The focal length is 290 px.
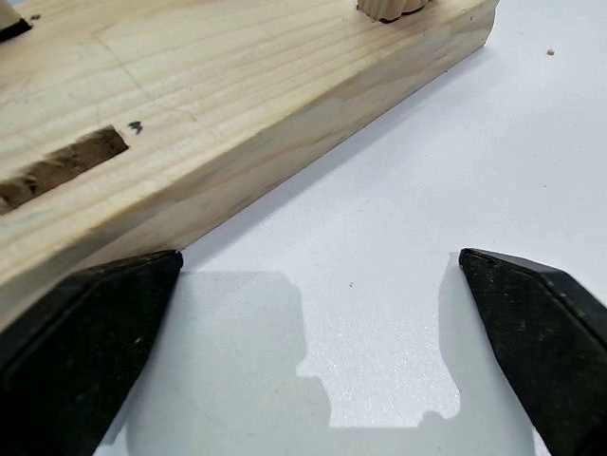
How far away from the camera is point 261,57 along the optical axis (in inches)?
4.11

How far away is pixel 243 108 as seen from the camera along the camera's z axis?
91 mm

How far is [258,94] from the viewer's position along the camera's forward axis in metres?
0.095

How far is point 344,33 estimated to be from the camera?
114 millimetres

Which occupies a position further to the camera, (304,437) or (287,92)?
(287,92)

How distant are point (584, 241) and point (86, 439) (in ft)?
0.513

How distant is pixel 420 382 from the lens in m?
0.082

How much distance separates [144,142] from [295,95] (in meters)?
0.049

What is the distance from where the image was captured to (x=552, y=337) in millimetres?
61

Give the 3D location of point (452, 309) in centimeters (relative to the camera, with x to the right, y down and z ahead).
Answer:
(4.4, 2.1, 9.1)

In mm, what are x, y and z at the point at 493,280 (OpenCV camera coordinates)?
(47, 10, 76)

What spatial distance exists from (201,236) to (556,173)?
0.461ft

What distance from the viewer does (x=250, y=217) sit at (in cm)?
10.7

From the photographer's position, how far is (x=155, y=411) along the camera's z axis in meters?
0.078

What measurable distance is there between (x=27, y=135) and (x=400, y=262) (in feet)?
0.388

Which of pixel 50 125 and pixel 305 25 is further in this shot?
pixel 305 25

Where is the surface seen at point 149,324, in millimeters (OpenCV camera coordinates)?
(-42, 21, 73)

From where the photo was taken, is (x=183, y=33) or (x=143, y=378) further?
(x=183, y=33)

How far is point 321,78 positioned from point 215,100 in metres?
0.037

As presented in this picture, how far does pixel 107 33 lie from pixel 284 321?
0.405ft

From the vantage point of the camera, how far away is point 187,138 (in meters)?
0.084
